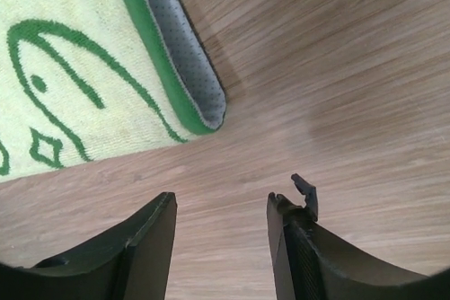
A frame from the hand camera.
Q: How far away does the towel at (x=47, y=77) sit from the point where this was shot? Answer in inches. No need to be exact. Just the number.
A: 8
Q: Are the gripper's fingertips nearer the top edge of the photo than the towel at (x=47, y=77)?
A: no
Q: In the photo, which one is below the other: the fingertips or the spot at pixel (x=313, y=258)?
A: the spot at pixel (x=313, y=258)
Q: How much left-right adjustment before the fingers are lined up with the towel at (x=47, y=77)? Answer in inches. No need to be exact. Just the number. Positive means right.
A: -4
